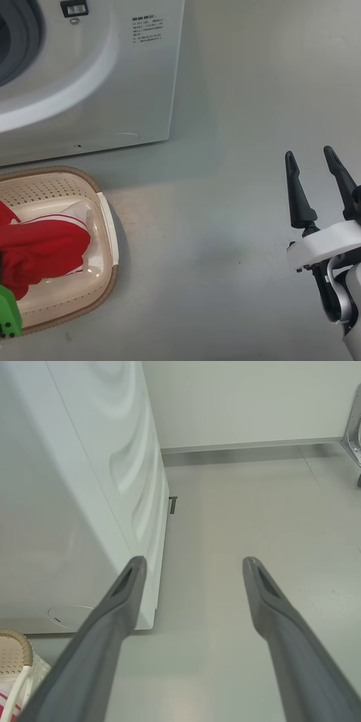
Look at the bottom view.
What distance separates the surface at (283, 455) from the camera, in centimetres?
82.1 centimetres

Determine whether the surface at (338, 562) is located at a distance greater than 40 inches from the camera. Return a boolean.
false

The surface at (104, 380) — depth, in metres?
0.286 metres

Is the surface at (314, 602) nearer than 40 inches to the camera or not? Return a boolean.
true

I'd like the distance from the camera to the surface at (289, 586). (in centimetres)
48.7 centimetres

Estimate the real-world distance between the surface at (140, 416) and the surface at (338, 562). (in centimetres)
48.9 centimetres

